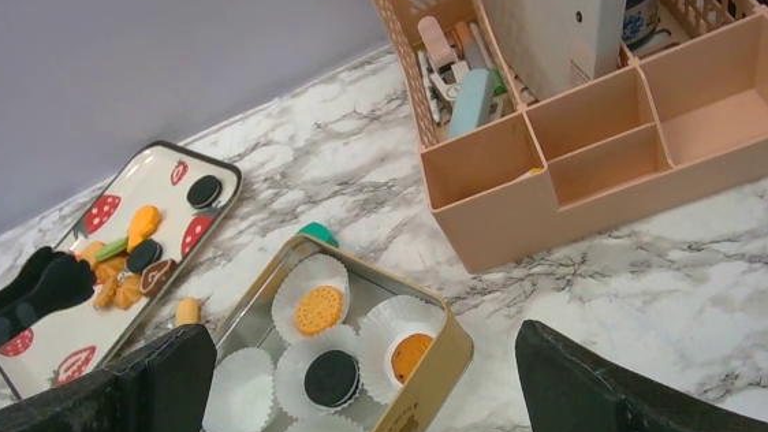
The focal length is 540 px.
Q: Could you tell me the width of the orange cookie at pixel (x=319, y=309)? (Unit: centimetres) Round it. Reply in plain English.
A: Measured across, the orange cookie at pixel (x=319, y=309) comes to 5 cm.
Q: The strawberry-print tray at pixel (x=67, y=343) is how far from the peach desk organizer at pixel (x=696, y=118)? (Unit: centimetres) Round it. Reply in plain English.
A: Taking depth into account, the peach desk organizer at pixel (x=696, y=118) and the strawberry-print tray at pixel (x=67, y=343) are 68 cm apart.
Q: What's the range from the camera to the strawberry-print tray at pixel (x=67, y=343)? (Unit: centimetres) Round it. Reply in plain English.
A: Seen from the camera, the strawberry-print tray at pixel (x=67, y=343) lies at a depth of 63 cm.
